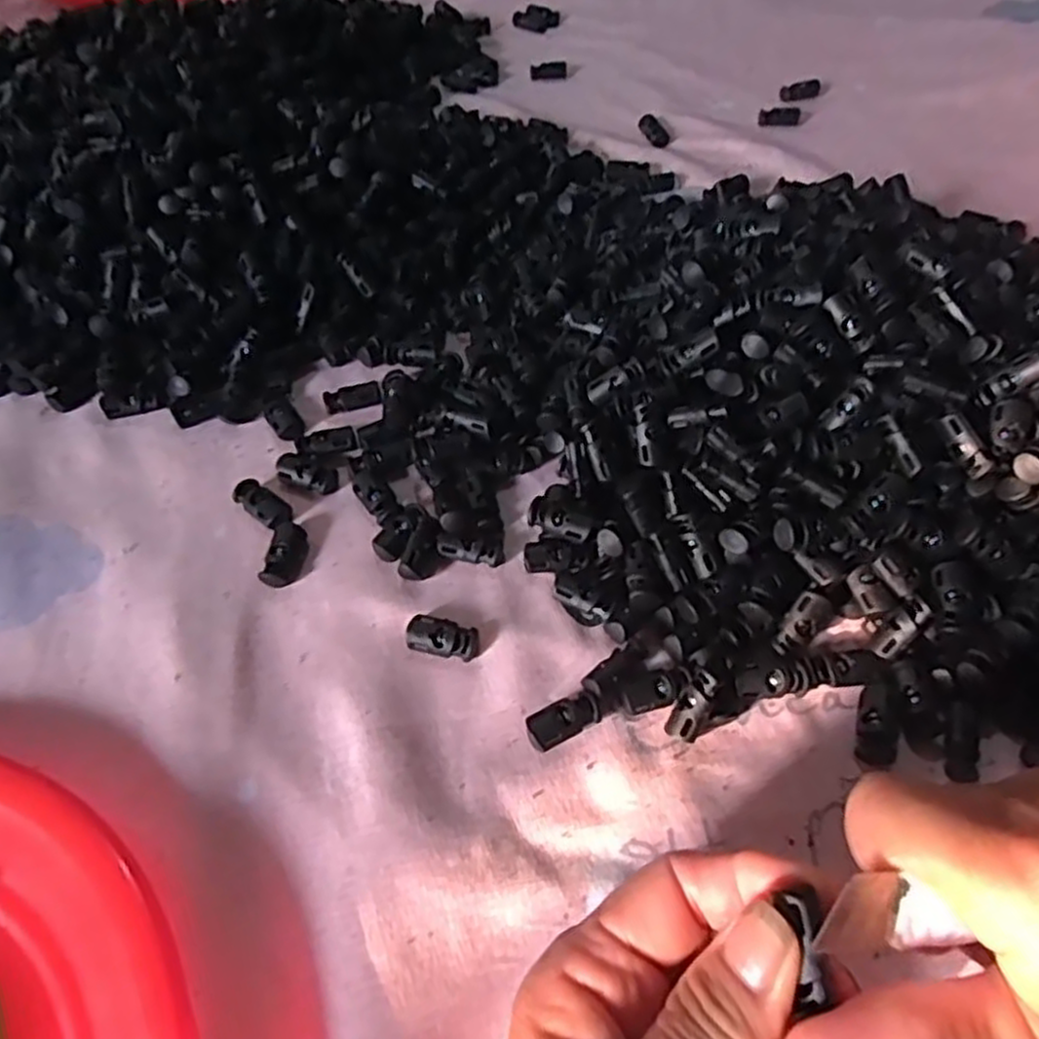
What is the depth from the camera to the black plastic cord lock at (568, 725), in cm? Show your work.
Opposite edges: (529, 738), (598, 701)
Physical span across the line of sight ~ 2.9 cm
Span in the image = sqrt((598 - 529)**2 + (738 - 701)**2) = 78 px
Focal length ~ 750 px
Depth = focal length * physical span / span in the image = 750 * 2.9 / 78 = 27.9 cm
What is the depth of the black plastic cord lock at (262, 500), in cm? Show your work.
Opposite edges: (238, 482), (290, 522)
Physical span across the line of sight ~ 2.9 cm
Span in the image = sqrt((290 - 238)**2 + (522 - 482)**2) = 66 px
Depth = focal length * physical span / span in the image = 750 * 2.9 / 66 = 33.0 cm
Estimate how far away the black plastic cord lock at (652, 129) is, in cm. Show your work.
Opposite edges: (642, 115), (667, 146)
Physical span across the line of sight ~ 2.7 cm
Span in the image = sqrt((667 - 642)**2 + (146 - 115)**2) = 40 px
Depth = focal length * physical span / span in the image = 750 * 2.7 / 40 = 50.6 cm
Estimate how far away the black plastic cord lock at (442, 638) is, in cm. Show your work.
Opposite edges: (405, 630), (479, 647)
Physical span across the line of sight ~ 3.0 cm
Span in the image = sqrt((479 - 405)**2 + (647 - 630)**2) = 76 px
Depth = focal length * physical span / span in the image = 750 * 3.0 / 76 = 29.6 cm
